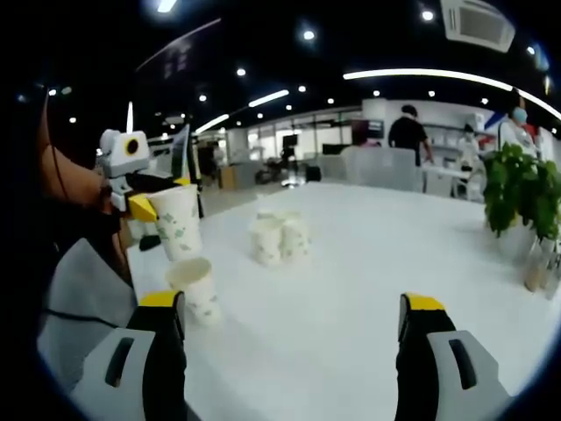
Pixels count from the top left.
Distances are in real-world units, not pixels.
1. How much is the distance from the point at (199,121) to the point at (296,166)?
About 3.46 metres apart.
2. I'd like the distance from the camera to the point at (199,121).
I'd estimate 4.88 metres.
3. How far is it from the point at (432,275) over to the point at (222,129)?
Roughly 6.03 metres.
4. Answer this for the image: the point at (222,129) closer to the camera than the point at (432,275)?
no
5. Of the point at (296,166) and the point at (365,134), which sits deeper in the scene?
The point at (296,166) is the farther one.
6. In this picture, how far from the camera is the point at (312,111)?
Somewhere near 5.18 metres.
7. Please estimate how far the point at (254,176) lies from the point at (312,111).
Estimated: 2.74 metres.
